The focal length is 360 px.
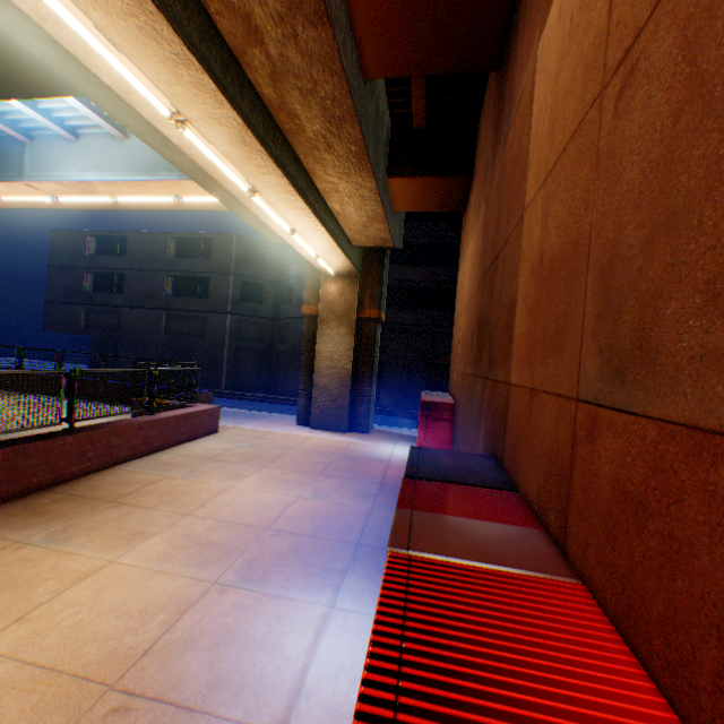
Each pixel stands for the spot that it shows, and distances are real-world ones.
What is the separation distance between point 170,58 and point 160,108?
876mm

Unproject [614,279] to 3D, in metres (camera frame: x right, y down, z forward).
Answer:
(1.04, -0.34, 1.49)

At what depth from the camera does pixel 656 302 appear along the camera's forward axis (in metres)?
1.20

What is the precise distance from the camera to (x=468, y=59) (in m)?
5.58

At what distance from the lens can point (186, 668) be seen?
3275 mm

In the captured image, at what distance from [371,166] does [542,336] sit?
6.33 meters

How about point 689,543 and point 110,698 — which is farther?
point 110,698

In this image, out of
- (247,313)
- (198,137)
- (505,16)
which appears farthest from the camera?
(247,313)

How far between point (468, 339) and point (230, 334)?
2391 centimetres

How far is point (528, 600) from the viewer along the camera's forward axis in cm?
141

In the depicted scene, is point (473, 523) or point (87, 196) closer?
point (473, 523)

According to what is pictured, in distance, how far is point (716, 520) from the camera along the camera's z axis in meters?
0.89

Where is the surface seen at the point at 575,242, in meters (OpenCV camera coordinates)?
(1.15, -0.64, 1.95)

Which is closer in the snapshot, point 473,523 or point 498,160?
point 473,523

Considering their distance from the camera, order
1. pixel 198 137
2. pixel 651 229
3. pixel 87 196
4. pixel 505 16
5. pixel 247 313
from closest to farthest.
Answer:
pixel 651 229
pixel 505 16
pixel 198 137
pixel 87 196
pixel 247 313

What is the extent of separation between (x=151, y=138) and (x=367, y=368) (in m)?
9.66

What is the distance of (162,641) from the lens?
3.54 m

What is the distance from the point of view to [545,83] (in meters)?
2.83

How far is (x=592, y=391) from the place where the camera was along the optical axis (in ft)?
5.28

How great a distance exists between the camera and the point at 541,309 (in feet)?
8.07

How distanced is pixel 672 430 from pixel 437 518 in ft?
4.36

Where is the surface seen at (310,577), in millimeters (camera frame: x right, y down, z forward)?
(-677, 2832, 4758)

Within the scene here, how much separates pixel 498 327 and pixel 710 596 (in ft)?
10.8
